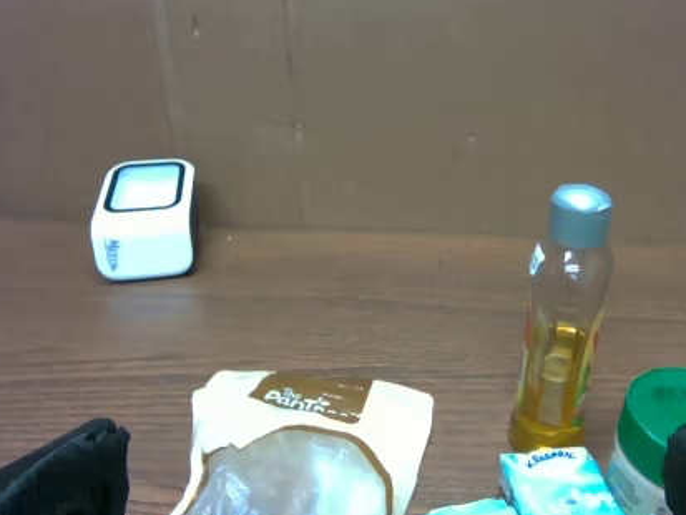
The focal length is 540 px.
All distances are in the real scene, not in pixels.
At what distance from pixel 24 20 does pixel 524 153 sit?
1.845 feet

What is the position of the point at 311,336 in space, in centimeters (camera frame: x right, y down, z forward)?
(-2.5, 6.5, 45.2)

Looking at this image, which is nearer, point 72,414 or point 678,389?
point 678,389

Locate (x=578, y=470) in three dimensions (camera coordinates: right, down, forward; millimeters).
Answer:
(121, 110, 265)

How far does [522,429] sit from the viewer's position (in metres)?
0.311

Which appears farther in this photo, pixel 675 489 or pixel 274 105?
pixel 274 105

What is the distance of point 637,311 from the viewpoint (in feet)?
1.490

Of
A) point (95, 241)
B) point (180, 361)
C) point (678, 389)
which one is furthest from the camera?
point (95, 241)

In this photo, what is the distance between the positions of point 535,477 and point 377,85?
1.392ft

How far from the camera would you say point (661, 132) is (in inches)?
20.70

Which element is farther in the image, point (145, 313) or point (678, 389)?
point (145, 313)

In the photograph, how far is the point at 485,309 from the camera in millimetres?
472

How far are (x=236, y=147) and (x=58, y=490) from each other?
58.1cm

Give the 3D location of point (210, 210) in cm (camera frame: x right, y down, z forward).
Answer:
(-15.9, -5.8, 67.6)

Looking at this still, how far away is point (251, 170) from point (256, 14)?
169 mm

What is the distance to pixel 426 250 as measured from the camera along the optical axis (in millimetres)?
590

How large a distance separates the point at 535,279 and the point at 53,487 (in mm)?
247

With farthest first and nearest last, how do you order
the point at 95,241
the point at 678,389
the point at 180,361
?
the point at 95,241 → the point at 180,361 → the point at 678,389

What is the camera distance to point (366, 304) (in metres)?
0.491

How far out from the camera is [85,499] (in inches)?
3.36

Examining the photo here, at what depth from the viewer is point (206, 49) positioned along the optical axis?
590mm

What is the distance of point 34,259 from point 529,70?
55.8 cm

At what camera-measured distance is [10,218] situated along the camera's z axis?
2.406 feet
